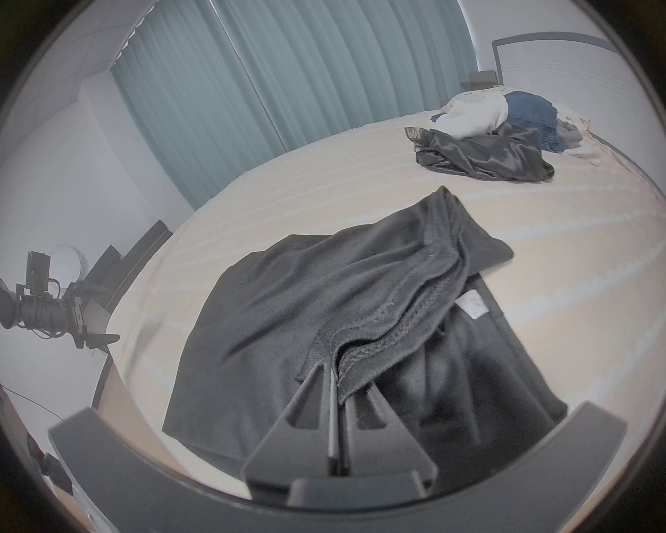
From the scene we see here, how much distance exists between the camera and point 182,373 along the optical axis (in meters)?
0.128

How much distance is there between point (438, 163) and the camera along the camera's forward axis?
243 millimetres

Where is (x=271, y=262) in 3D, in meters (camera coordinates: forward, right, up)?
(0.183, -0.064, 0.004)

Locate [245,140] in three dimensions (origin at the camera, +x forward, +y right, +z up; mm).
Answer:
(1353, -809, 1175)

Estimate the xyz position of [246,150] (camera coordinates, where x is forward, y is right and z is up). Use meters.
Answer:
(1.432, -0.826, 1.112)

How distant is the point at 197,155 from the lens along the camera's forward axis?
4.736ft

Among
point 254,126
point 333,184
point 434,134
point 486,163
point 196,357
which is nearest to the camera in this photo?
point 196,357

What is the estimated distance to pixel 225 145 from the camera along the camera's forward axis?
4.571 feet

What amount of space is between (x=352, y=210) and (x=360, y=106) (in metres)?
1.424

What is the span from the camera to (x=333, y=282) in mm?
131

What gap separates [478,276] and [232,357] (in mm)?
202

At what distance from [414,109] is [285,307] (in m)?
1.652

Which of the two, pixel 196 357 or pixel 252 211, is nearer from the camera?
pixel 196 357

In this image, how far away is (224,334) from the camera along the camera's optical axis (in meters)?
0.140

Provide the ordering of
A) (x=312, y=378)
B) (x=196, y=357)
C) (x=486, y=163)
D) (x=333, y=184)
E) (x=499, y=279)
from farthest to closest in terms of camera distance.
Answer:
(x=333, y=184), (x=486, y=163), (x=196, y=357), (x=499, y=279), (x=312, y=378)

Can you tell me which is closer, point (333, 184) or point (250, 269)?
point (250, 269)

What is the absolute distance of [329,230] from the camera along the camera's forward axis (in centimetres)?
23.5

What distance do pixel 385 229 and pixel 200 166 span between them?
7.583ft

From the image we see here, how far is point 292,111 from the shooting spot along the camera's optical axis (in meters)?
1.159

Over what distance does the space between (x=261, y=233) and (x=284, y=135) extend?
4.925ft

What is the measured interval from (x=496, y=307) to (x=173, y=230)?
106.64 inches

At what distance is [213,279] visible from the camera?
267 millimetres
